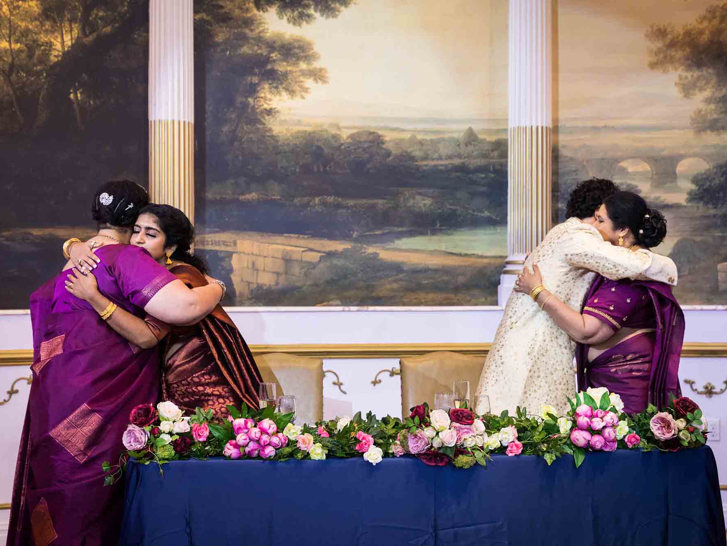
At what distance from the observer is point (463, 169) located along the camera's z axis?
15.7ft

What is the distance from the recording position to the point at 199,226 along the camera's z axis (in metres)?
4.60

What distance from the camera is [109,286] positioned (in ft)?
8.21

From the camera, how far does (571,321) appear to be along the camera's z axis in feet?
9.06

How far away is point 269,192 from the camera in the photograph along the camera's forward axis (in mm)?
4658

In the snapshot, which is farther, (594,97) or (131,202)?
(594,97)

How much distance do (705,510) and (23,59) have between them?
4.15 metres

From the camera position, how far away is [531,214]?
451 cm

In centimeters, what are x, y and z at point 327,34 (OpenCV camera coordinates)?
(-23, -149, 471)

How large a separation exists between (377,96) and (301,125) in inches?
20.3

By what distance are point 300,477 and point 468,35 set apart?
3.47 m

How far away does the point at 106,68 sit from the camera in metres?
4.51

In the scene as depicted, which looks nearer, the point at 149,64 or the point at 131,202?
the point at 131,202

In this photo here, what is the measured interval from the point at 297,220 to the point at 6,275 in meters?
1.71

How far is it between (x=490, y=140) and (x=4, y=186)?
2.92 meters

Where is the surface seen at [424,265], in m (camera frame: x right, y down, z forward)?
(0.38, -0.05, 4.73)

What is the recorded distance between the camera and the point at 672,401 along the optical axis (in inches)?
94.2

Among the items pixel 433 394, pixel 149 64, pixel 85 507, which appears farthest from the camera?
pixel 149 64

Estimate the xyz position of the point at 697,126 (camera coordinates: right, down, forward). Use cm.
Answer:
(211, -92, 476)

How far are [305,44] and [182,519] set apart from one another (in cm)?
335

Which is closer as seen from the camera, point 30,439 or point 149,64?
point 30,439

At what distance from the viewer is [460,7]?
4.77 m

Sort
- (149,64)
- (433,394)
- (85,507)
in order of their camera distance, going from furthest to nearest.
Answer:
(149,64), (433,394), (85,507)
